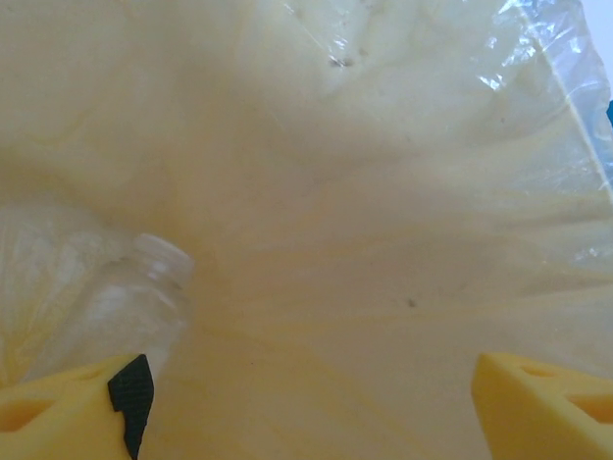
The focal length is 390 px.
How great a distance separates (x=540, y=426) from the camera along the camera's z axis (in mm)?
68

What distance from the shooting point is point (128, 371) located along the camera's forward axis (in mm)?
85

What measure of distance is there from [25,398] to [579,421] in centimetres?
9.7

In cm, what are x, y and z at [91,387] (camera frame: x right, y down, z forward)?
(-4.1, 3.0, 7.3)

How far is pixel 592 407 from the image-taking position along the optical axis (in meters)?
0.070

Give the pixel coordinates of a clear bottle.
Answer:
[118,309]

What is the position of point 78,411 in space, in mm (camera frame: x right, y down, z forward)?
(-40, 32, 67)

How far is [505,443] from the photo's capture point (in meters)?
0.080

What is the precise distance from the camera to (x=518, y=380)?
7.6cm

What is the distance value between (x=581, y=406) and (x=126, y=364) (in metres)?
0.091

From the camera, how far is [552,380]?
0.075 metres

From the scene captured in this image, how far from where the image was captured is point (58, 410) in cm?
6.6

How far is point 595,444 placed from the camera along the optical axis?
5.6cm
